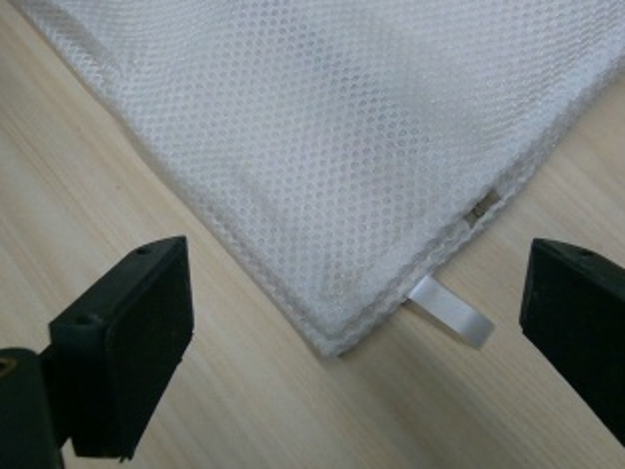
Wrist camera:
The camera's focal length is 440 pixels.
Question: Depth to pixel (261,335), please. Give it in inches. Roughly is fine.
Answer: Approximately 6 inches.

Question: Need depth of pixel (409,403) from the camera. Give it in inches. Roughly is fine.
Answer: Estimated at 6 inches.

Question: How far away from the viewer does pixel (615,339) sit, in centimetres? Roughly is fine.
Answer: Its depth is about 7 centimetres.

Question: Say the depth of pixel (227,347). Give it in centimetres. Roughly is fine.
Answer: I'd estimate 16 centimetres.

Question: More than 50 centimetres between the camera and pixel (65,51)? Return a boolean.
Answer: False

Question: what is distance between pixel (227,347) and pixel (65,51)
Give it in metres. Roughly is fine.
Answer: 0.16 metres

